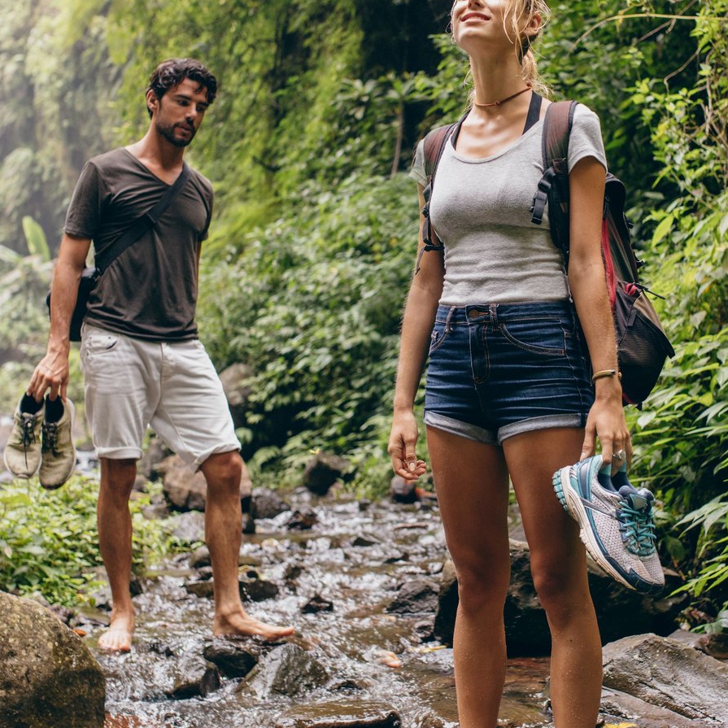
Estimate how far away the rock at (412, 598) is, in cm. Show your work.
Opposite edges: (387, 606), (438, 605)
True span ≈ 23.9 cm
Span in pixels = √((438 - 387)² + (606 - 605)²) = 51 px
Focal length ≈ 1100 px
Depth = focal length · true span / span in pixels = 1100 · 23.9 / 51 = 515.5 cm
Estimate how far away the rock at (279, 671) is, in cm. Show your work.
Opposite edges: (243, 686), (318, 660)
True span ≈ 28.9 cm
Span in pixels = √((318 - 243)² + (686 - 660)²) = 79 px
Depth = focal length · true span / span in pixels = 1100 · 28.9 / 79 = 402.4 cm
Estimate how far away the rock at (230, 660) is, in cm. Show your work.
Opposite edges: (203, 656), (258, 656)
True span ≈ 21.0 cm
Span in pixels = 258 - 203 = 55 px
Depth = focal length · true span / span in pixels = 1100 · 21.0 / 55 = 420.0 cm
